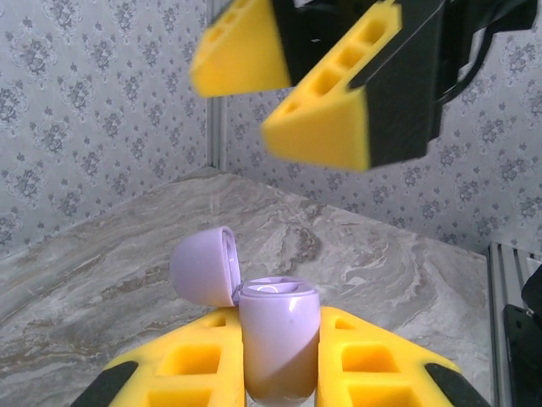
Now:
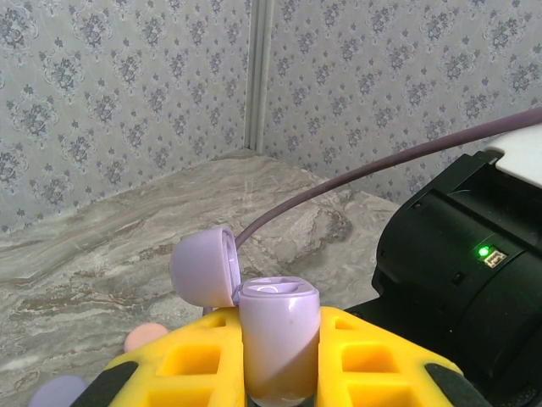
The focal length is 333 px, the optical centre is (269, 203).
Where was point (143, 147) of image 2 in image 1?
[100, 175]
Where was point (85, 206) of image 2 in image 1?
[37, 243]
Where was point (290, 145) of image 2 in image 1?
[253, 161]
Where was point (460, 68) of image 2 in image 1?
hidden
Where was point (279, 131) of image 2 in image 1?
[242, 147]
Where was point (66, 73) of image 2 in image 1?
[7, 104]
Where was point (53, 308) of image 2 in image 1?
[5, 368]
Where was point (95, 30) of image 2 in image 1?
[37, 56]
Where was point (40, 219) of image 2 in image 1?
out of view
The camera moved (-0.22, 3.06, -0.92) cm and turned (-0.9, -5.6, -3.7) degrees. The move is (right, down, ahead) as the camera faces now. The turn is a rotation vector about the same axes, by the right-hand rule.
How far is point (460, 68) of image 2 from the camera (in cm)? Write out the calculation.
In image 1: hidden, so can't triangulate
Depth by eye ≈ 62.3 cm
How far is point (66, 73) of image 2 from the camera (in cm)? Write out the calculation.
In image 1: (7, 104)
Lens distortion: small
Corrected for the turn = (7, 104) rotated by (0.9, 5.6, 3.7) degrees = (61, 90)
Parallax in y = 90 - 73 = 17 px
Pixels from centre = 90 - 203 = -113 px
Depth = (focal length * move down - pixels from centre * move ahead) / parallax = (333 * 3.06 - (-113) * (-0.92)) / 17 = (1018.98 - 103.96) / 17 = 915.02 / 17 = 53.8 cm
